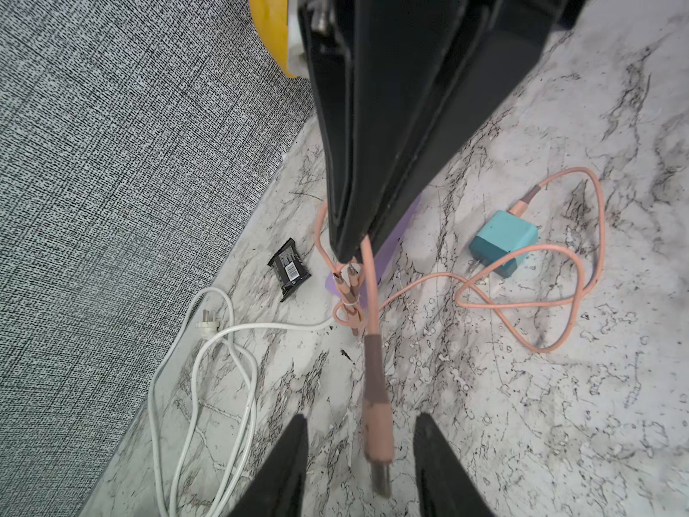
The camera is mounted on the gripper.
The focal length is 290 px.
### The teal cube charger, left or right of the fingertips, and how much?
Right by 13.3 centimeters

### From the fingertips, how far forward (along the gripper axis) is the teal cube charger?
17.4 centimeters

